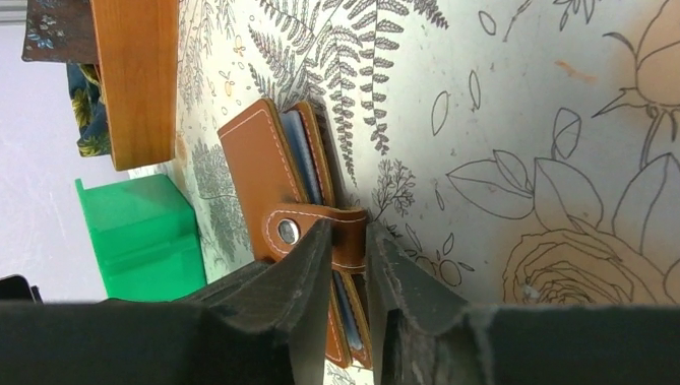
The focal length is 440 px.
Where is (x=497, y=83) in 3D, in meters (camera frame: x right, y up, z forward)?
(0.035, 0.024, 0.097)

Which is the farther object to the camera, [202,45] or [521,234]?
[202,45]

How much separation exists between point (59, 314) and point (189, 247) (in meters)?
0.367

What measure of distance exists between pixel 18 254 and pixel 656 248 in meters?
0.803

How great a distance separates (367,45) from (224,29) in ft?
0.398

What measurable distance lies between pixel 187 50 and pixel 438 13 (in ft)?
0.739

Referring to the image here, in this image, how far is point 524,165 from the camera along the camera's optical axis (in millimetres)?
97

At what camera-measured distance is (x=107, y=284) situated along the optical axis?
13.65 inches

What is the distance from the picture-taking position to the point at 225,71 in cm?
23.8

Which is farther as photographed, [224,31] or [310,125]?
[224,31]

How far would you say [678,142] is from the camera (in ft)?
0.232

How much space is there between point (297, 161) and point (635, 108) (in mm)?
118

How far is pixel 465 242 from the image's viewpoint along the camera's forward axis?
0.119 meters

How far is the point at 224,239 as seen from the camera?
325mm

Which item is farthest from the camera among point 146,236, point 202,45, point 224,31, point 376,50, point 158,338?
point 146,236

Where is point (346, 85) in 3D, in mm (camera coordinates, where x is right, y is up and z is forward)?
(2, 36, 147)

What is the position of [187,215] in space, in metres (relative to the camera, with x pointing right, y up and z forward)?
(-0.130, -0.020, 0.379)

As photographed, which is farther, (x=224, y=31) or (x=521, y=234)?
(x=224, y=31)

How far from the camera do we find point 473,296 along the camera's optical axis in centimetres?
12.2

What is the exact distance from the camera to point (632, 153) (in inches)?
3.04

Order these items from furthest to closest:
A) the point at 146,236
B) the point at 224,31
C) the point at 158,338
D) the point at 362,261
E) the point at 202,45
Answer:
the point at 146,236, the point at 202,45, the point at 224,31, the point at 362,261, the point at 158,338

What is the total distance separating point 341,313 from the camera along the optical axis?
164mm

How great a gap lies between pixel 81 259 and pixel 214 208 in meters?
0.503
